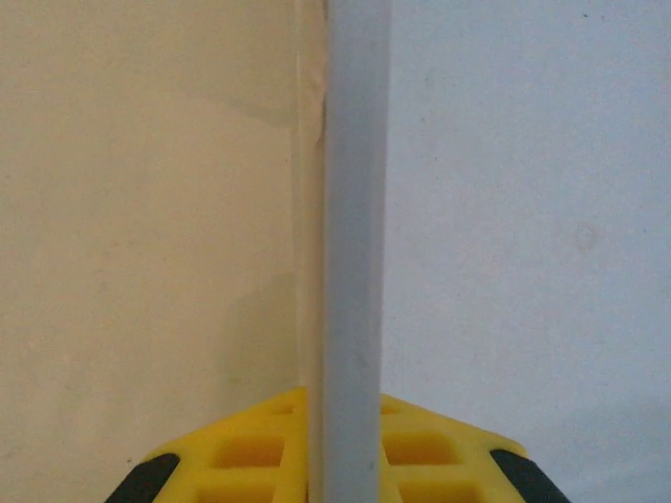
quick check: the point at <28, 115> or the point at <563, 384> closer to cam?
the point at <28, 115>

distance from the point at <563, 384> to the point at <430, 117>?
Looks like 11 cm.

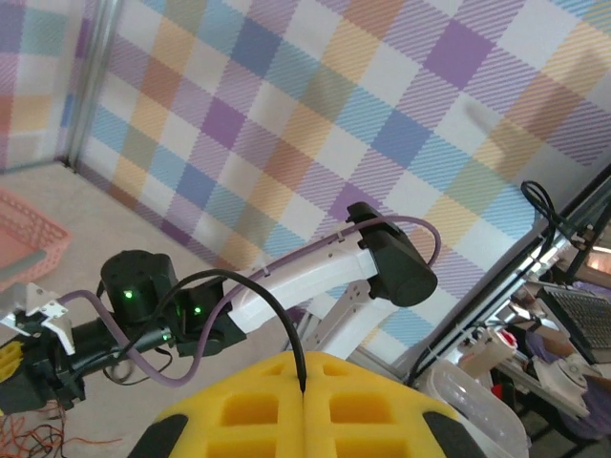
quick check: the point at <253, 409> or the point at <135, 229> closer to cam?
the point at <253, 409>

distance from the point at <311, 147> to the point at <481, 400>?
Looks like 70 cm.

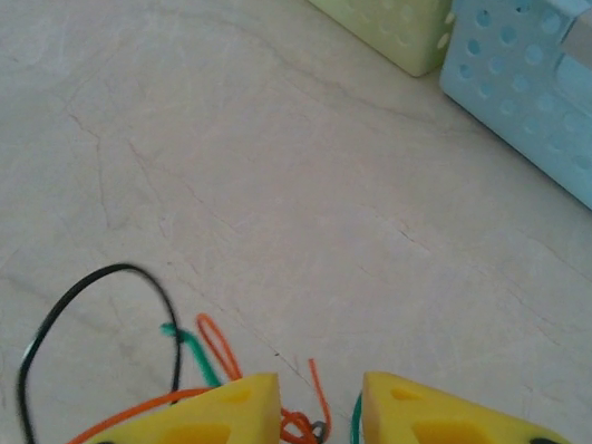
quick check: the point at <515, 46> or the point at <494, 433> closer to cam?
the point at <494, 433>

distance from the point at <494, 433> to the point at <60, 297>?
Looks like 19 cm.

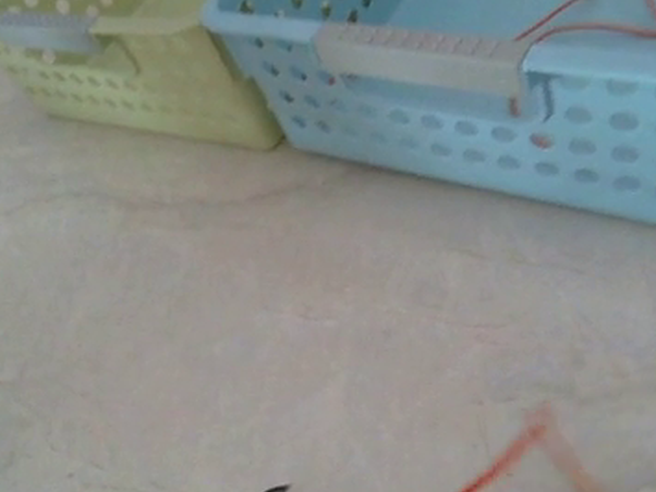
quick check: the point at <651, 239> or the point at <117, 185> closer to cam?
the point at <651, 239>

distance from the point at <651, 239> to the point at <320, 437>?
Looks like 14 cm.

